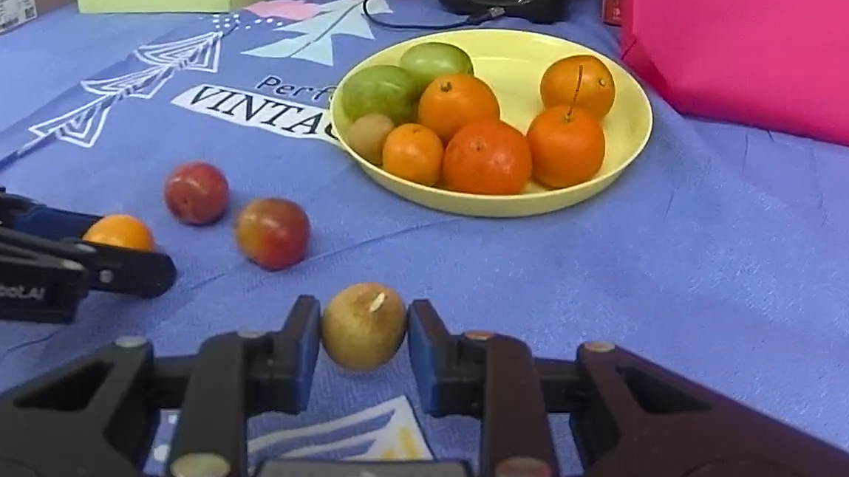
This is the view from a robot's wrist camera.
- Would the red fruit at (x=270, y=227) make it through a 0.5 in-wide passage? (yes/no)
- no
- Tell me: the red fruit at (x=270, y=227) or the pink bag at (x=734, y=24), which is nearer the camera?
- the red fruit
